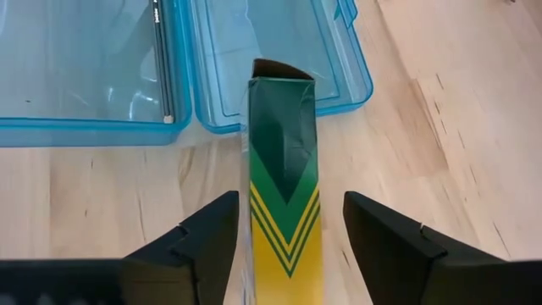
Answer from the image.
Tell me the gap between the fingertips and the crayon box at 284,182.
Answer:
Around 0.018 metres
